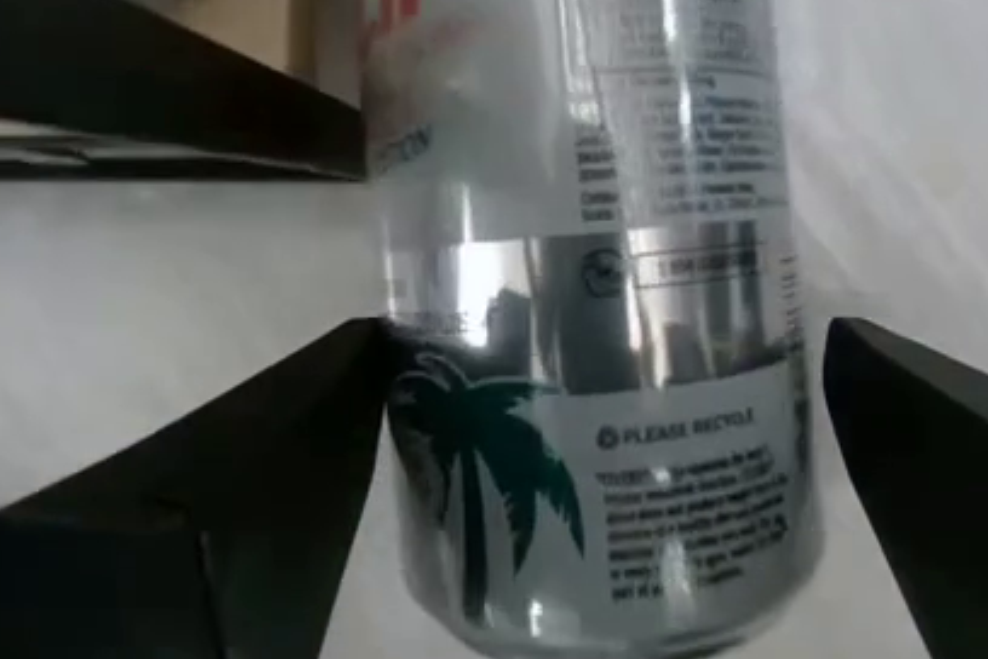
Input: To line the hand up with the black frame bar near (61, 64), how far left or right, and how far up or down? Roughly is fine.
Output: 2 in left and 2 in up
